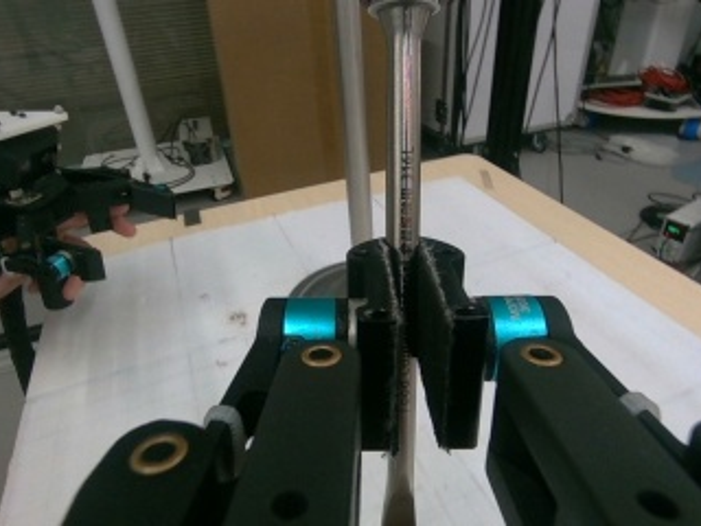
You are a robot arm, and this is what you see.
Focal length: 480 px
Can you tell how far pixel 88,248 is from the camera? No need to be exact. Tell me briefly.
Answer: The distance between the lens and pixel 88,248 is 312 mm.
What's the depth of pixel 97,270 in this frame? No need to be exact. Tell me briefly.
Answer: Looking through the camera, pixel 97,270 is about 315 mm away.
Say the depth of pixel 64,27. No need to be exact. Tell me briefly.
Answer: Relative to the camera, pixel 64,27 sits at a depth of 2073 mm.
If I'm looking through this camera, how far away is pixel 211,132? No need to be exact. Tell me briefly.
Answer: Seen from the camera, pixel 211,132 lies at a depth of 2215 mm.
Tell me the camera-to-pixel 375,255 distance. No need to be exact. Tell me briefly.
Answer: The depth of pixel 375,255 is 98 mm.
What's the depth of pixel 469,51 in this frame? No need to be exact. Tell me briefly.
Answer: The depth of pixel 469,51 is 1282 mm.
